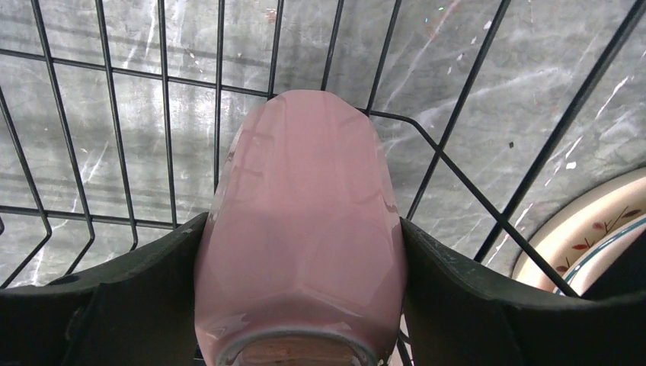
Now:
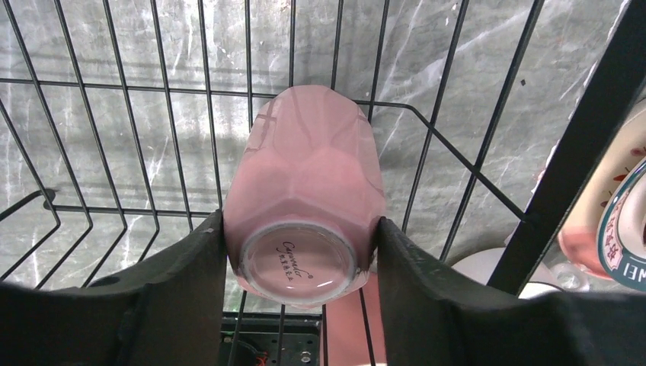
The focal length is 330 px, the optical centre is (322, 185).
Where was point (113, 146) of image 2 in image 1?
[34, 142]
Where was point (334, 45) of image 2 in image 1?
[323, 72]
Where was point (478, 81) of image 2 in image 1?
[468, 136]
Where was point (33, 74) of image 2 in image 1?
out of view
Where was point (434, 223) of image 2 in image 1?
hidden
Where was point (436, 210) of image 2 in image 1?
hidden
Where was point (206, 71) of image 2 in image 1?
[167, 76]
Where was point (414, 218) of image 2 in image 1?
hidden
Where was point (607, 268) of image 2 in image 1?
hidden
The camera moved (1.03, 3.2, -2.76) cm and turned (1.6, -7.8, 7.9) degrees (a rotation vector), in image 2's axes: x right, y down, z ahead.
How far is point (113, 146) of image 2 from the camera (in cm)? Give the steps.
In image 1: (34, 142)
Lens distortion: small
Corrected for the turn = (34, 142) rotated by (-1.6, 7.8, -7.9) degrees = (103, 188)
Parallax in y = 188 - 146 = 42 px
Pixels from centre = 188 - 185 = 3 px
Depth = (focal length * move down - pixels from centre * move ahead) / parallax = (330 * 3.2 - 3 * (-2.76)) / 42 = (1056 - (-8.28)) / 42 = 1064.28 / 42 = 25.3 cm
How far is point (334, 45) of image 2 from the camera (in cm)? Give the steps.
In image 1: (323, 72)
Lens distortion: small
Corrected for the turn = (323, 72) rotated by (-1.6, 7.8, -7.9) degrees = (353, 79)
Parallax in y = 79 - 45 = 34 px
Pixels from centre = 79 - 185 = -106 px
Depth = (focal length * move down - pixels from centre * move ahead) / parallax = (330 * 3.2 - (-106) * (-2.76)) / 34 = (1056 - 292.56) / 34 = 763.44 / 34 = 22.5 cm
